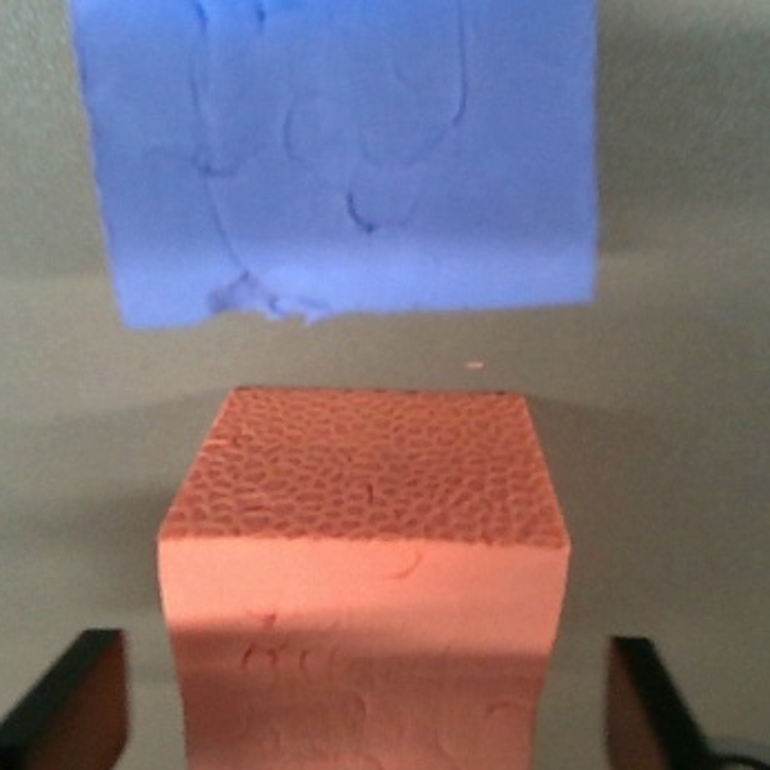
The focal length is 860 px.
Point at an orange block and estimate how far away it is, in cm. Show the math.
Pixel: (362, 544)
Edge pixels: (168, 627), (552, 631)
Size in pixels = √((552 - 168)² + (631 - 627)²) = 384 px
Real size ≈ 5.6 cm
Depth = focal length × real size / size in pixels = 860 × 5.6 / 384 = 12.5 cm
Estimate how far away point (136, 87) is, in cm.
9.9
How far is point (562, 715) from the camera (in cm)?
20.5
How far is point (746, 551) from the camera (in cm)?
19.1
